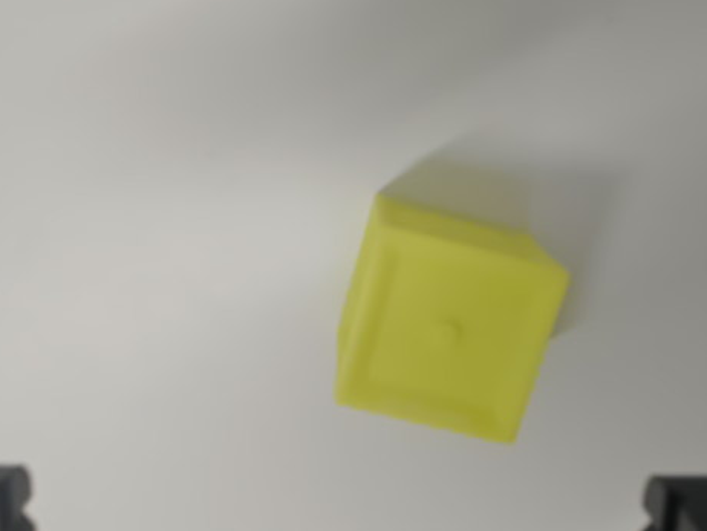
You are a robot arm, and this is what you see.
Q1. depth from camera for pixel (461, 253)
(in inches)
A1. Around 8.4 inches

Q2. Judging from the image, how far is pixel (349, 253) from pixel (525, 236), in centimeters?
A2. Around 5.9 centimeters

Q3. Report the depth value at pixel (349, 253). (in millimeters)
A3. Around 267 millimeters

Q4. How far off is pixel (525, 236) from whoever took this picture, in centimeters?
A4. Around 25.9 centimeters

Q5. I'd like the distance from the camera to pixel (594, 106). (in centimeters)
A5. Around 25.6 centimeters

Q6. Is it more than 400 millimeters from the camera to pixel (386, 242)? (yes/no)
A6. No

